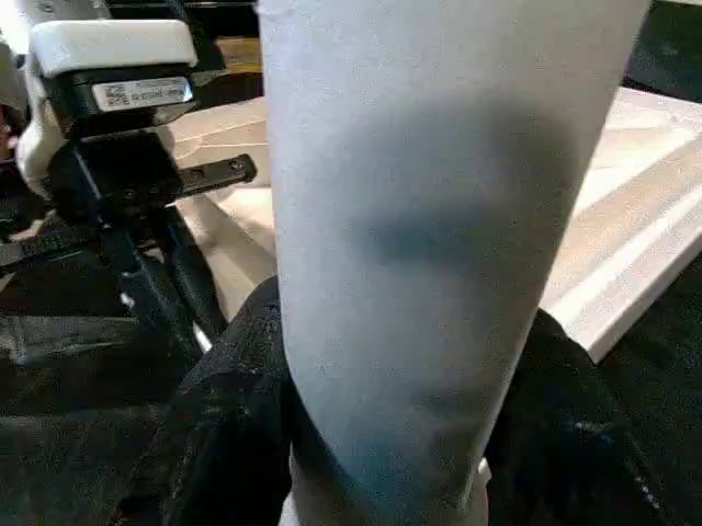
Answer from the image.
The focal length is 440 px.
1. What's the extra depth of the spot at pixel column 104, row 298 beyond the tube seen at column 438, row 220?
approx. 21.4 centimetres
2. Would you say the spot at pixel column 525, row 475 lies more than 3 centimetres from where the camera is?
yes
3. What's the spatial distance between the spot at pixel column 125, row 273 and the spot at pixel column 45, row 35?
approx. 9.8 centimetres
